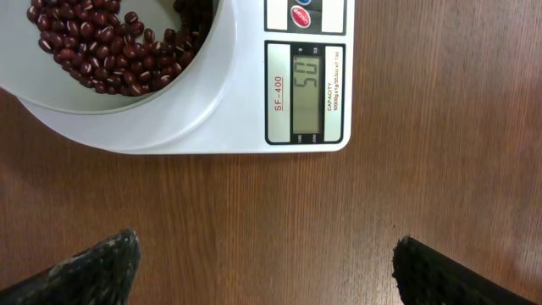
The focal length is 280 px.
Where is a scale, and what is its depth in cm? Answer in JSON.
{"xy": [257, 100], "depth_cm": 18.3}
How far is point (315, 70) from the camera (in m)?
0.188
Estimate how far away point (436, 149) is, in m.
0.219
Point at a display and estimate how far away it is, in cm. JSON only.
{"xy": [307, 124], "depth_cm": 19.1}
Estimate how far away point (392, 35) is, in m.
0.206
